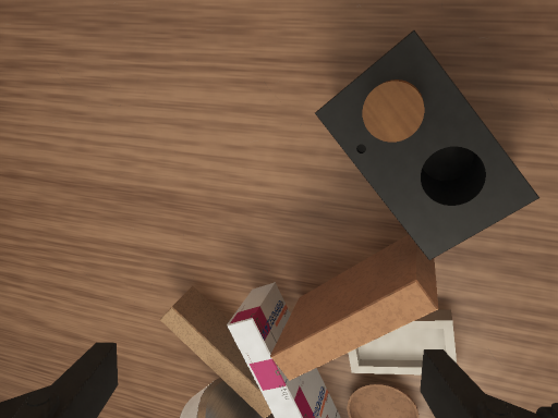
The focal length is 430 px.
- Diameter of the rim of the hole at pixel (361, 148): 5 mm
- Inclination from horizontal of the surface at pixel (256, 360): 0°
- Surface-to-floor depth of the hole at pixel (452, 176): 50 mm
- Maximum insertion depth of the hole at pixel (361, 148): 4 mm
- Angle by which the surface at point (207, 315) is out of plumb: 0°
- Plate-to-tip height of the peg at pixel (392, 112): 17 mm
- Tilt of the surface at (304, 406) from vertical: 1°
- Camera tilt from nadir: 25°
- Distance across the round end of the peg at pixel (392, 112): 27 mm
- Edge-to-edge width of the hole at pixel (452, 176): 30 mm
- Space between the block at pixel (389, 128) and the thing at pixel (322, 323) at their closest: 8 mm
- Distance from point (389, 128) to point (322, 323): 121 mm
